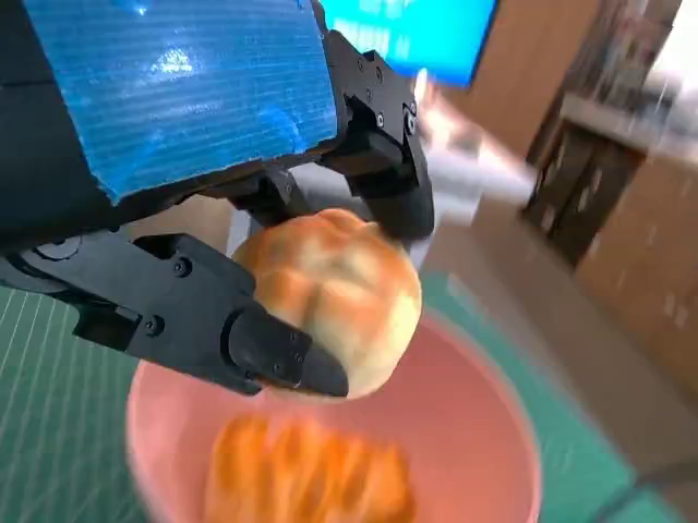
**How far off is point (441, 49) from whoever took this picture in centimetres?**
It's 102.9 cm away.

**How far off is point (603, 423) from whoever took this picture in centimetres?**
It's 159.9 cm away.

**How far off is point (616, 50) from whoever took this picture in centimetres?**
It's 279.4 cm away.

